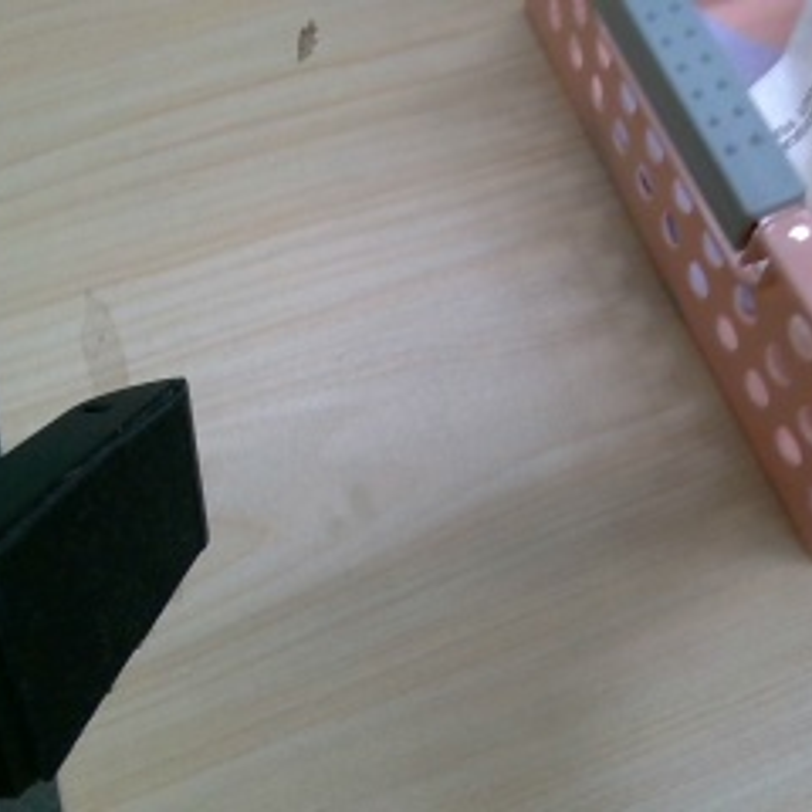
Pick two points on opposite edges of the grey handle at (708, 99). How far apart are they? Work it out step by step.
Real size ~ 1.3 cm
Endpoints: (665, 124), (738, 82)
Size in pixels = sqrt((738 - 665)**2 + (124 - 82)**2) = 84 px
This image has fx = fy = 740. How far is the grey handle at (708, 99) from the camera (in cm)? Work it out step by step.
Depth = focal length * real size / size in pixels = 740 * 1.3 / 84 = 11.5 cm
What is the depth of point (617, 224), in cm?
21.0
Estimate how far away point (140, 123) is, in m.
0.222
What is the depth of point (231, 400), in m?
0.194
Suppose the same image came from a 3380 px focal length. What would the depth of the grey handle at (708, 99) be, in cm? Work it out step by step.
Depth = focal length * real size / size in pixels = 3380 * 1.3 / 84 = 52.3 cm
